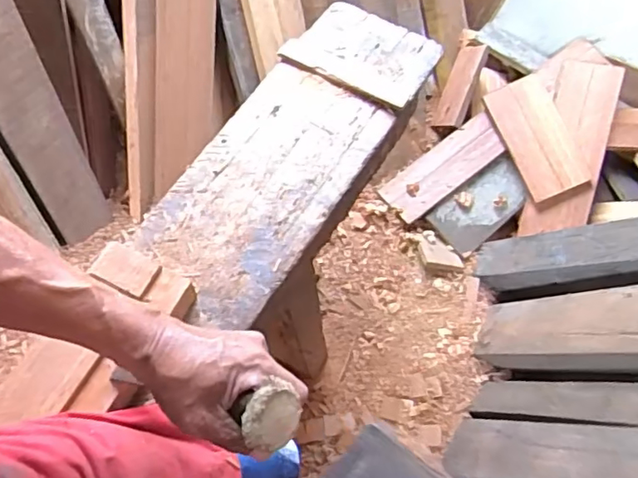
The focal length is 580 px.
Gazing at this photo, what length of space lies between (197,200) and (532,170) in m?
0.84

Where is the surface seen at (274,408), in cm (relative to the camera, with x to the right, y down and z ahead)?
(-3.1, 11.8, 40.7)

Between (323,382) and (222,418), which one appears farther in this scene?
(323,382)

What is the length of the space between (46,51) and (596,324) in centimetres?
103.1

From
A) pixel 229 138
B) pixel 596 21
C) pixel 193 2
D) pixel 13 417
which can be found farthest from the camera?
pixel 596 21

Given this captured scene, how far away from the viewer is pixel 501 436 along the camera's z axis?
1016 millimetres

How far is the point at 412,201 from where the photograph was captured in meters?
1.30

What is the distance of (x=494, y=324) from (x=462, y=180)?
0.33 metres

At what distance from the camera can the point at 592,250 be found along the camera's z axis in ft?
3.30

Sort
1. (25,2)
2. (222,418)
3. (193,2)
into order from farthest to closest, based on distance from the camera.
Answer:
(193,2), (25,2), (222,418)

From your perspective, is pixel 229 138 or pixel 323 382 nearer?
pixel 229 138

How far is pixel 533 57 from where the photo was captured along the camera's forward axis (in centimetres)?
142.4

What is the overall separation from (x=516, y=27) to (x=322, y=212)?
0.98 metres

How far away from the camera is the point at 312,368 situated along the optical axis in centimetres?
111.2

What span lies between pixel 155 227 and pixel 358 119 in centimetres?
29.8

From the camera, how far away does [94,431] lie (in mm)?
518

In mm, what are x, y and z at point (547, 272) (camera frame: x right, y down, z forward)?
(430, 63, 1100)

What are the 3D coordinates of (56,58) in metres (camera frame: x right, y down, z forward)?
(-0.463, -0.318, 1.028)

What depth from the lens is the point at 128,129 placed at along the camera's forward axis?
43.77 inches

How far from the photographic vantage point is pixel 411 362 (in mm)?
1210

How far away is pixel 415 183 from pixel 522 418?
0.54 m

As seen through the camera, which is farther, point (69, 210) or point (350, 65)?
point (69, 210)

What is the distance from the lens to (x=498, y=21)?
1432mm
